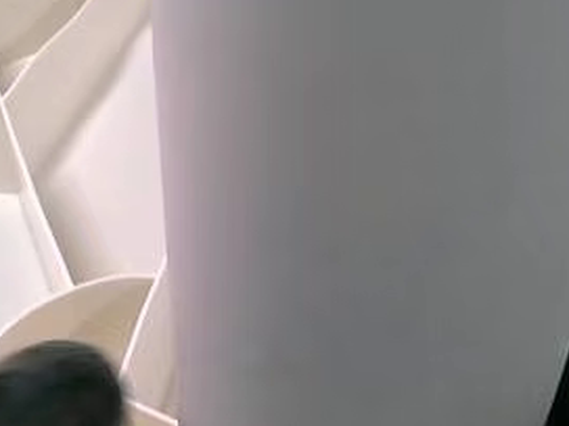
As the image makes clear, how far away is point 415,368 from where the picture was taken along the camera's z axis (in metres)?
0.065

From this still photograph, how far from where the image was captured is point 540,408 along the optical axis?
0.074 metres

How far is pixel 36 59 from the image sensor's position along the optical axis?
0.922 feet

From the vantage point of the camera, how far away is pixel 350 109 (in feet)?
0.186

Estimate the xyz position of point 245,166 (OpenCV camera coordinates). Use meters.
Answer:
(-0.003, -0.003, 0.061)

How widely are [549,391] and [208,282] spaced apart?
1.23 inches

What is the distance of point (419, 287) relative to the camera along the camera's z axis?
2.42 inches

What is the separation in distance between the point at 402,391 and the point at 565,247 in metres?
0.016

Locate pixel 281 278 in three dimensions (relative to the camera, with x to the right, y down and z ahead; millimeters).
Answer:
(0, 5, 64)

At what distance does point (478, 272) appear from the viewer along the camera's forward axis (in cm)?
6.2

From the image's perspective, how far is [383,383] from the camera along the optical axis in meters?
0.065

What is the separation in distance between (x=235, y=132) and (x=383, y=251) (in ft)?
0.044

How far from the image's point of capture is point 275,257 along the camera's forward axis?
0.063 meters

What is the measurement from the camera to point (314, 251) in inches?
2.42

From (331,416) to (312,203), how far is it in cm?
1.9

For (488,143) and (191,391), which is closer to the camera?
(488,143)

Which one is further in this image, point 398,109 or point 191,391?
point 191,391

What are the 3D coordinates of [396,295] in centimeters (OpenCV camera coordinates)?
(0.8, 0.6, 6.2)

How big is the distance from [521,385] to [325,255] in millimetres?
22
